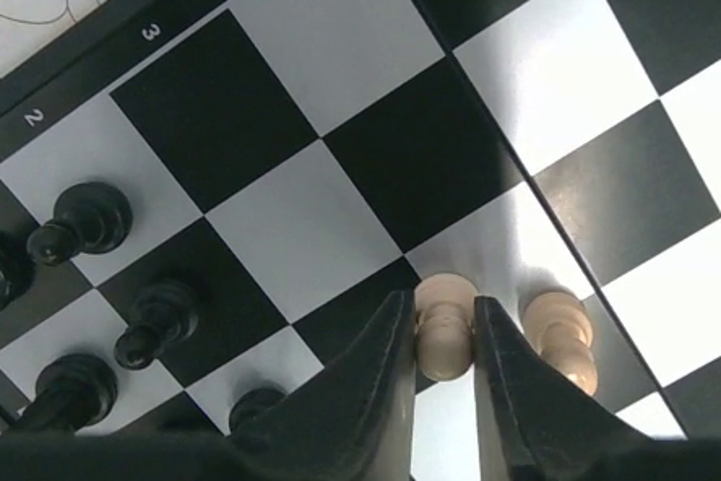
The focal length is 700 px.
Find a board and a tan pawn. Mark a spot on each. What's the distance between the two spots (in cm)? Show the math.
Board: at (543, 57), depth ≈ 14.4 cm
Tan pawn: at (557, 325), depth ≈ 15.4 cm
Gap in the image plane ≈ 5.7 cm
Depth gap = 15.4 - 14.4 = 1.0 cm
Straight-line distance = √(gap in the image plane² + depth gap²) = √(5.7² + 1.0²) = 5.8 cm
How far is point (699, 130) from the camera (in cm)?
15.0
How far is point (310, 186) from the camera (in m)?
0.151
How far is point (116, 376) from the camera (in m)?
0.164
